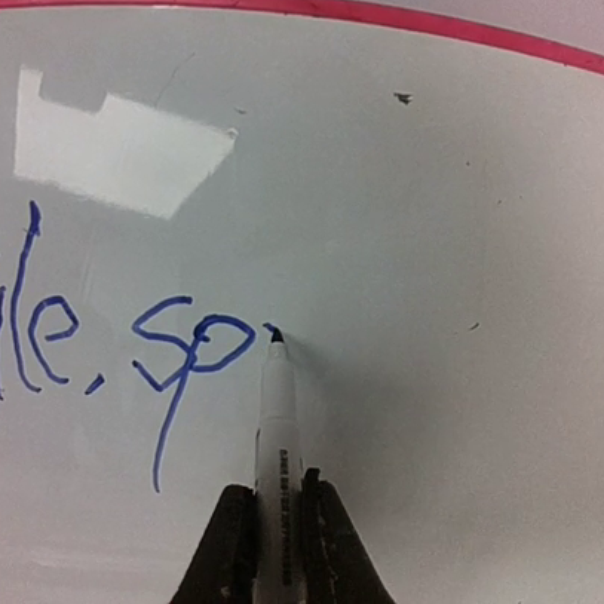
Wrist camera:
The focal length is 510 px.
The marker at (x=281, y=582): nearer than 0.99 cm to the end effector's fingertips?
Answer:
No.
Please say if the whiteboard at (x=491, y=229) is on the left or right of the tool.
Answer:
Right.
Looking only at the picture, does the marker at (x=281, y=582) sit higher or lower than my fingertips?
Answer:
Lower.
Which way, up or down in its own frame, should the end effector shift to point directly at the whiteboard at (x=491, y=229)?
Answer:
Up.
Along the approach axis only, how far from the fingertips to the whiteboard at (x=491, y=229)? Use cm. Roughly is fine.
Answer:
6 cm.
